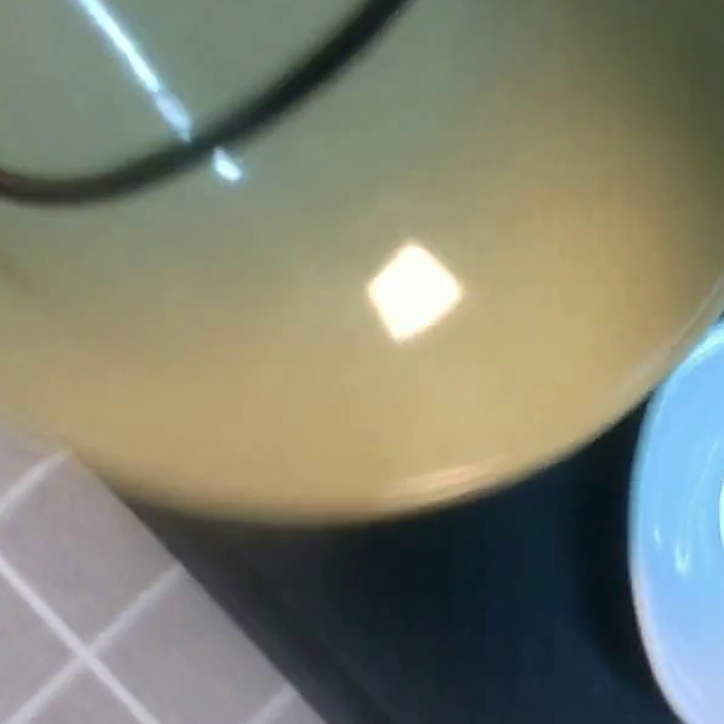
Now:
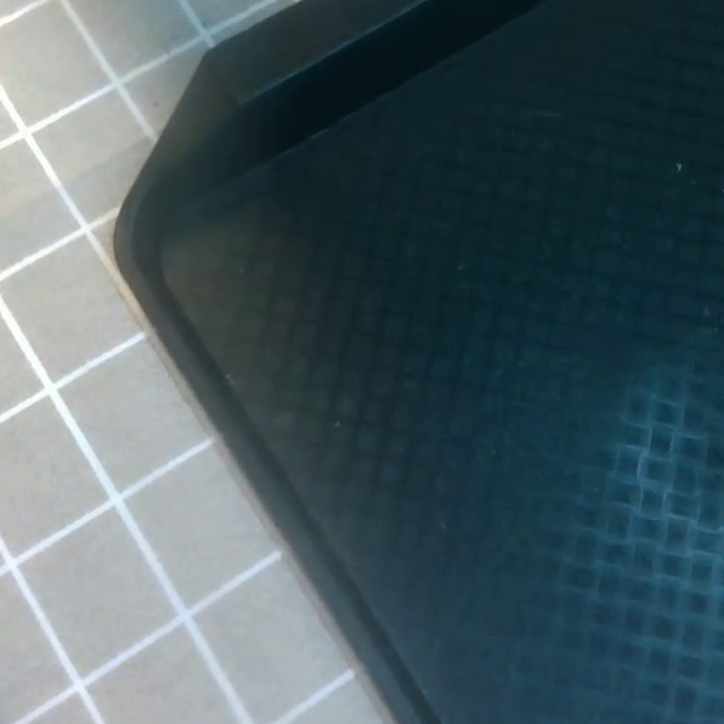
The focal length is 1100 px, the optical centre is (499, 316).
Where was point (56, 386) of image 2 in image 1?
out of view
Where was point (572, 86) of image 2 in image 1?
out of view
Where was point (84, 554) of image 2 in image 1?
out of view
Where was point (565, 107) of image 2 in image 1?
out of view
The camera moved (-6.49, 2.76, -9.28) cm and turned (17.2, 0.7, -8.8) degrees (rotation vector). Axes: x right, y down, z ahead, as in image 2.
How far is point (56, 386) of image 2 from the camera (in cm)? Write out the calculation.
Same point in image 1: out of view, so can't triangulate
Estimated depth ≈ 40.9 cm
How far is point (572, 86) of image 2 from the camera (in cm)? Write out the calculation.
Same point in image 1: out of view, so can't triangulate
Estimated depth ≈ 45.1 cm
